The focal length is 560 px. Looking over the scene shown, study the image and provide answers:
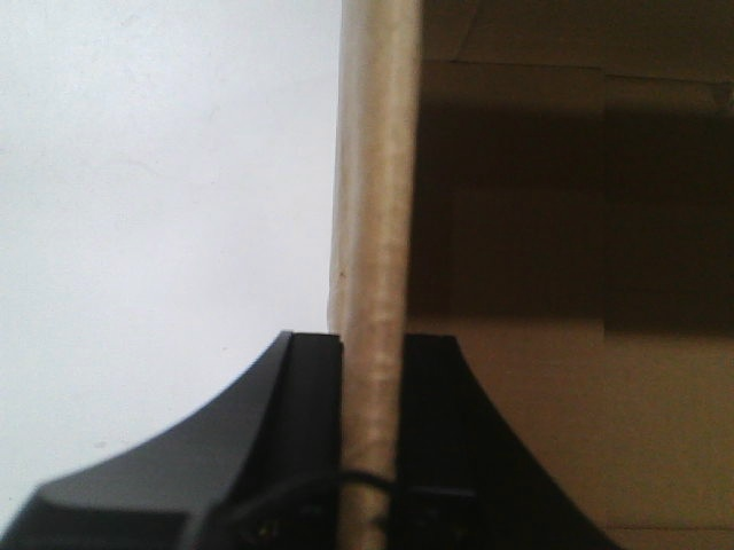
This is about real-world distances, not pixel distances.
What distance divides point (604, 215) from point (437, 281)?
110 mm

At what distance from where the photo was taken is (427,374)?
0.330 feet

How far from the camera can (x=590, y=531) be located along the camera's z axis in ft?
0.22

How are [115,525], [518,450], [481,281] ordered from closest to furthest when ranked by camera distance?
[115,525] → [518,450] → [481,281]

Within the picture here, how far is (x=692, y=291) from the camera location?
1.111 ft

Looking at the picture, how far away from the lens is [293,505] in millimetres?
76

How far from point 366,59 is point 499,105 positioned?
0.871ft

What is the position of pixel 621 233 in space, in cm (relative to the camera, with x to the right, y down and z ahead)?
(16.1, -1.0, 34.0)

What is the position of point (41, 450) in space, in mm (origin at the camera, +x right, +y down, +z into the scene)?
(-193, 126, 357)

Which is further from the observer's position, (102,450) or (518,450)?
(102,450)

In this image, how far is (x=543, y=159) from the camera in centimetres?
33.8

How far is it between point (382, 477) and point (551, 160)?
29.6 cm

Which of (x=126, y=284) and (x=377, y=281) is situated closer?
(x=377, y=281)

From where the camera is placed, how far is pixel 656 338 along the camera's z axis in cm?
33.0

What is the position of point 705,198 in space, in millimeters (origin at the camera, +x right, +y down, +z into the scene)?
(216, -31, 348)

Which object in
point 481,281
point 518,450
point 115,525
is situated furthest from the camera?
point 481,281

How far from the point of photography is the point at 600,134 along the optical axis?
0.35 metres

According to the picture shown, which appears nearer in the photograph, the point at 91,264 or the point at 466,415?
the point at 466,415

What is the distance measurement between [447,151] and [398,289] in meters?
0.26

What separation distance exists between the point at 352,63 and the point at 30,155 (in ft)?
1.19

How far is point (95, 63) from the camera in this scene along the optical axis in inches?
15.95

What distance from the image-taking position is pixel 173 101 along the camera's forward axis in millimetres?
404

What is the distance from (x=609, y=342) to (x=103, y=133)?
1.158 ft
